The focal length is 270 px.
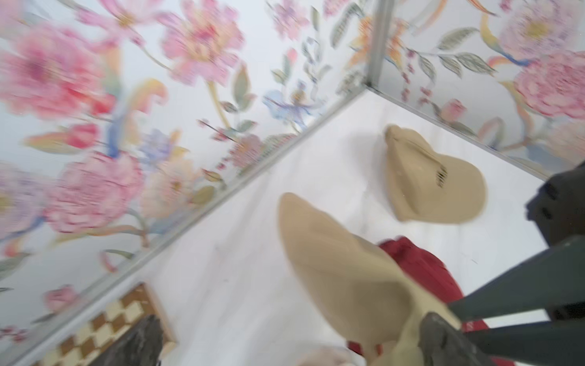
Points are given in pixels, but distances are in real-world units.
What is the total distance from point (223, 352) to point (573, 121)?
2.618 ft

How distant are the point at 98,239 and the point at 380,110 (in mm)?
721

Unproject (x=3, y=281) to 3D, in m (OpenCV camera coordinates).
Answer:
(-0.449, 0.143, 0.412)

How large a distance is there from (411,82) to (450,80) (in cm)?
10.8

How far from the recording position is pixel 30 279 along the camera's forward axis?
0.440 m

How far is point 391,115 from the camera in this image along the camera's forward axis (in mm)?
736

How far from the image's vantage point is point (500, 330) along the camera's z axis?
0.336 feet

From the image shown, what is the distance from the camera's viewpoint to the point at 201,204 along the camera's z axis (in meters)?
0.620

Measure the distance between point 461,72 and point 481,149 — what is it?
185 millimetres

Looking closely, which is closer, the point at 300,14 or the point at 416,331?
the point at 416,331

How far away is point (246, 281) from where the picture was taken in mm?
498

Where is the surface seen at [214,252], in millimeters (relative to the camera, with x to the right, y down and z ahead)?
(-158, 131, 536)

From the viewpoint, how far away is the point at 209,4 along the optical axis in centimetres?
41.6

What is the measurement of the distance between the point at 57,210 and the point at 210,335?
0.307m

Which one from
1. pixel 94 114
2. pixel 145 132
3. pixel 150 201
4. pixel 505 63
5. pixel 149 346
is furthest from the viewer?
pixel 505 63

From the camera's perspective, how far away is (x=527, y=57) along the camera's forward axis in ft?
1.794

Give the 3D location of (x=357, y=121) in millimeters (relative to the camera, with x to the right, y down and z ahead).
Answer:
(180, -161, 732)

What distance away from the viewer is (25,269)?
1.398ft

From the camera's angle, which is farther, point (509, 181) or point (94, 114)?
point (509, 181)

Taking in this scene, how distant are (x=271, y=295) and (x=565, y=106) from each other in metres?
0.690

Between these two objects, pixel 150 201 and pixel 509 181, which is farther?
pixel 509 181

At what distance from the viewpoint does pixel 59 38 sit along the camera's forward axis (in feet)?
1.037

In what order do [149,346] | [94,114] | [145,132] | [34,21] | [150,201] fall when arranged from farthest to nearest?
1. [150,201]
2. [145,132]
3. [94,114]
4. [34,21]
5. [149,346]
